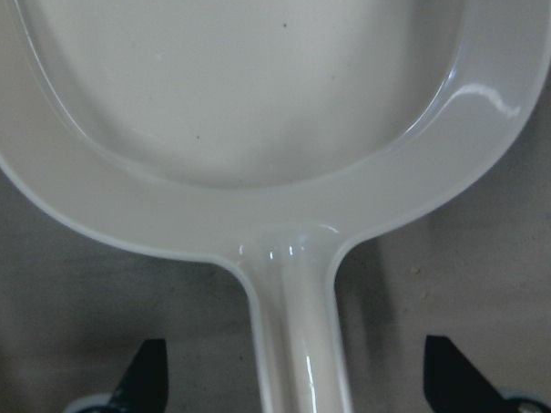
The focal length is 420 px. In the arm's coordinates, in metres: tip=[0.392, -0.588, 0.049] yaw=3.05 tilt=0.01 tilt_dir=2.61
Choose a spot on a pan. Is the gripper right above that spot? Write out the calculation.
Pan: at (248, 125)
Where the gripper would land: (286, 305)
Offset right in the image ≈ -0.017 m
Offset up in the image ≈ 0.086 m
Image right, in the arm's axes = (cos(yaw), sin(yaw)) = (cos(3.05), sin(3.05)) = (-0.996, 0.091)
Image up, in the arm's axes = (-sin(yaw), cos(yaw)) = (-0.091, -0.996)
Move = offset right * image right + offset up * image up = -0.017 * (-0.996, 0.091) + 0.086 * (-0.091, -0.996) = (0.009, -0.087) m
Goal = tip + move = (0.392, -0.588) + (0.009, -0.087) = (0.401, -0.675) m
Distance to move = sqrt(0.009^2 + (-0.087)^2) = 0.087 m
Lined up (within 0.02 m)? 0.087 >= 0.02, so no
